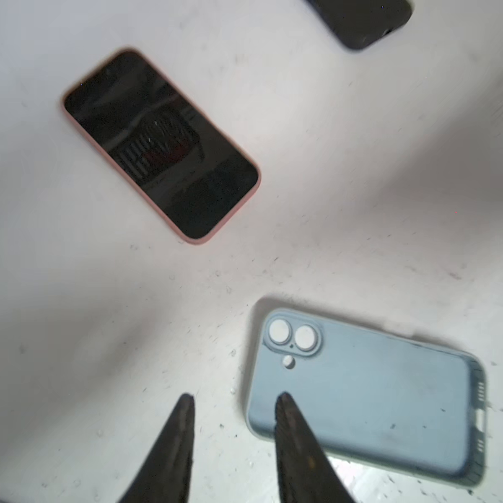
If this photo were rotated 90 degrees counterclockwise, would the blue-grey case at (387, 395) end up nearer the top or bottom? top
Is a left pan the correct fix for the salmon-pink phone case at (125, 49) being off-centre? yes
